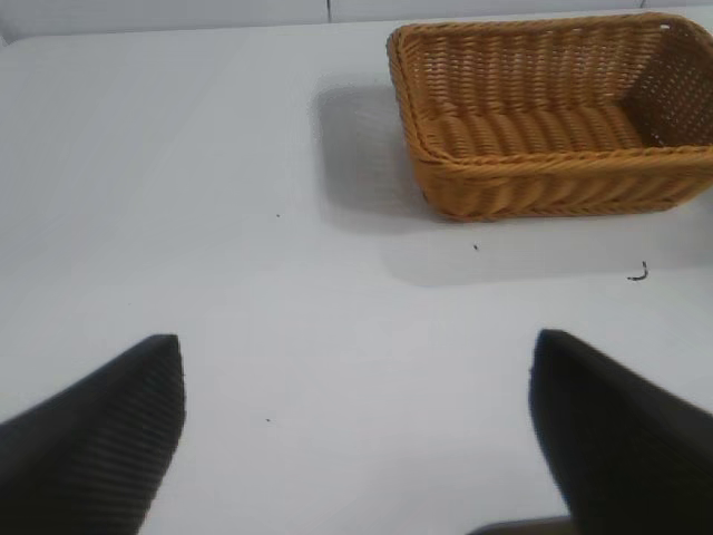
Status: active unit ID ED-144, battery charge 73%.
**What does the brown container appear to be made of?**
Woven wicker or a similar material

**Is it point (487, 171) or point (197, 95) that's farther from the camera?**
Point (197, 95).

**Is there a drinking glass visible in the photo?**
No, there is no drinking glass visible in the photo.

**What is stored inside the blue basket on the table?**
The basket is brown rather than blue, and it appears to be empty.

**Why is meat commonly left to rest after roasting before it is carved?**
Resting allows the juices to settle within the meat, so that less liquid is lost when it is carved.

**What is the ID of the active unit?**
ED-144

